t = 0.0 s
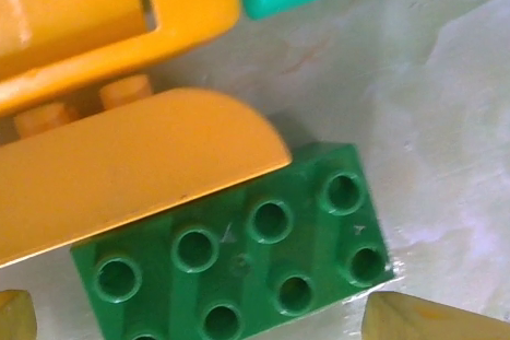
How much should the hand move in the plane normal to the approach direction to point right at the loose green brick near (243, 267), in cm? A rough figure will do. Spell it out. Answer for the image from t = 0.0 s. right: one centimetre / up: one centimetre
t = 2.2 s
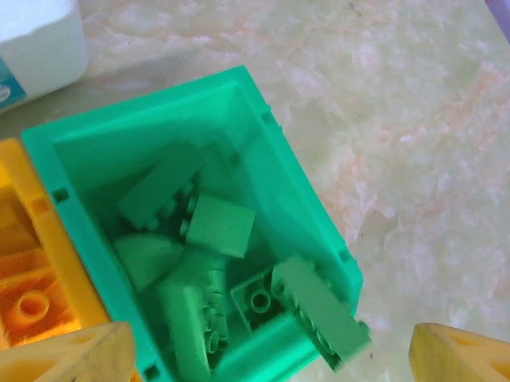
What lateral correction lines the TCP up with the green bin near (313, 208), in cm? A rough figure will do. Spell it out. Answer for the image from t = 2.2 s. right: two centimetres
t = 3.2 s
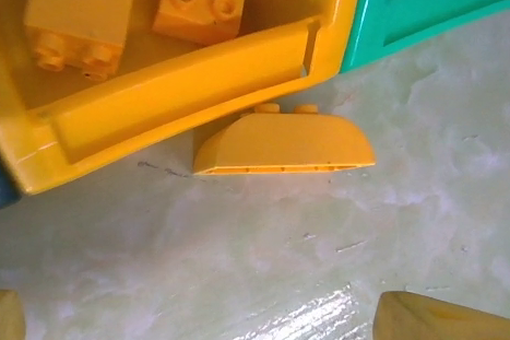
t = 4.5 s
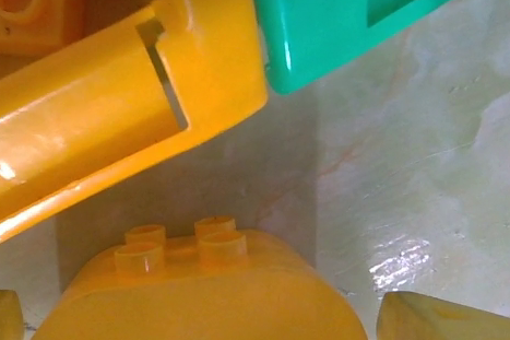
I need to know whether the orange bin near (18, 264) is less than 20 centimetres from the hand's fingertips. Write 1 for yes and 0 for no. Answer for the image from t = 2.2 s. 1
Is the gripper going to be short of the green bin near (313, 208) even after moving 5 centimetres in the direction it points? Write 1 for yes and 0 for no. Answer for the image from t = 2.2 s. 1
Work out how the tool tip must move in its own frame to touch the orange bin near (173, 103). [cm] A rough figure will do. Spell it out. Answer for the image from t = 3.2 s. left: one centimetre / up: two centimetres / forward: six centimetres
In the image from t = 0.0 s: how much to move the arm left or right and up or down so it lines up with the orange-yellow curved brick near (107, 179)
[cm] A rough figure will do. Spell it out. left: two centimetres / up: three centimetres
